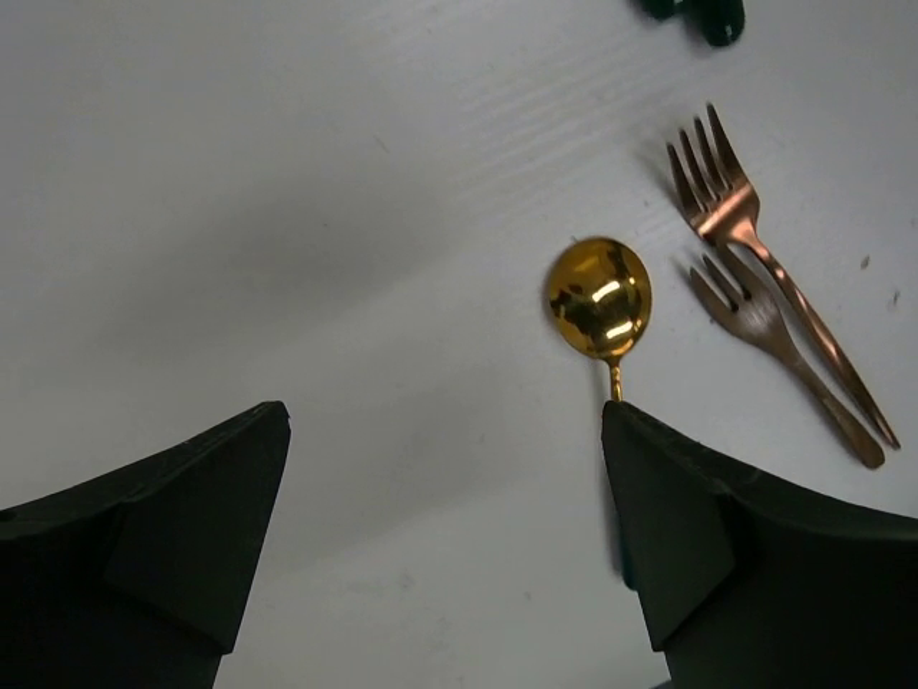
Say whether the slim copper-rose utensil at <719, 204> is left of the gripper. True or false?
False.
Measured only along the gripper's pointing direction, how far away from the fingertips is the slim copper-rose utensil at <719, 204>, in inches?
3.8
